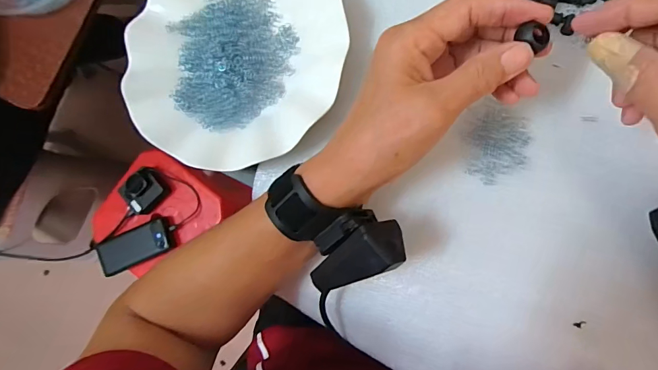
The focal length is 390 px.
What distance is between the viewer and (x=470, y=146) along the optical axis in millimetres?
281

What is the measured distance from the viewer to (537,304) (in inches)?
10.62

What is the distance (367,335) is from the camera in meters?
0.328

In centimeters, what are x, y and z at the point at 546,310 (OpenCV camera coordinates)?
(15.5, 8.9, 26.8)

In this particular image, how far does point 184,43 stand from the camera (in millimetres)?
333

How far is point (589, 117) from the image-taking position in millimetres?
265

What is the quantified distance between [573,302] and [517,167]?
101 millimetres

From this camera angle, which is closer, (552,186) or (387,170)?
(387,170)

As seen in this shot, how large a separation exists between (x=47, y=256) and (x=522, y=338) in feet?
3.801

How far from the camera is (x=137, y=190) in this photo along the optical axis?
848 millimetres

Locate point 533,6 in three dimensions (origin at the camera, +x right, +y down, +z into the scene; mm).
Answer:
(107, -94, 192)

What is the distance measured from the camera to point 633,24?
17.6 centimetres

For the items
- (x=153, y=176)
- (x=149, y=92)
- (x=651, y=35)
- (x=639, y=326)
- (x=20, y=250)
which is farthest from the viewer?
(x=20, y=250)

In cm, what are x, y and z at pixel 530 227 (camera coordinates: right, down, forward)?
(14.6, 3.0, 27.1)

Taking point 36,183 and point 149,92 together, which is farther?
point 36,183

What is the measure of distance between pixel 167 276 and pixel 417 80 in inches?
9.48

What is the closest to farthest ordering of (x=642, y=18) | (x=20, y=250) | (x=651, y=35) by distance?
(x=642, y=18)
(x=651, y=35)
(x=20, y=250)

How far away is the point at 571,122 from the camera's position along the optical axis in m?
0.268

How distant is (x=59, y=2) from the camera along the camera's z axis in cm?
64.1

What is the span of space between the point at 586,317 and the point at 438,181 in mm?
138

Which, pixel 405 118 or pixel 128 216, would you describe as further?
pixel 128 216

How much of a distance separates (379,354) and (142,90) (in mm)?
293

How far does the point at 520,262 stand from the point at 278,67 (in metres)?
0.237
